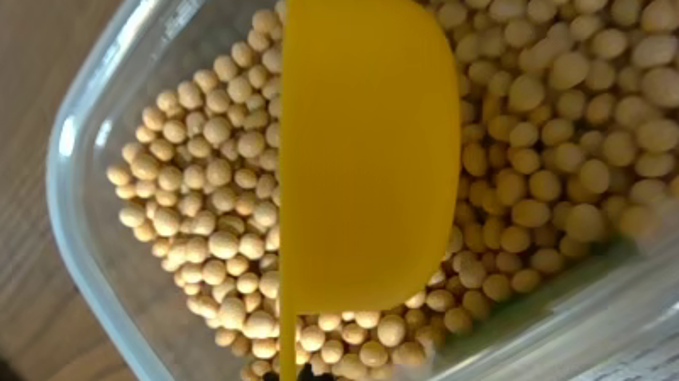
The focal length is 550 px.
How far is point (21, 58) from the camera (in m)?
0.245
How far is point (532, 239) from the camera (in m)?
0.118
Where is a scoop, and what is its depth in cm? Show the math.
Pixel: (371, 88)
Edges: (281, 230), (449, 230)
Apparent size = 449 − 281 = 168 px
Physical size ≈ 3.1 cm
Distance = focal length × physical size ÷ apparent size = 550 × 3.1 ÷ 168 = 10.1 cm
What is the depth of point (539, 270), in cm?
11.6
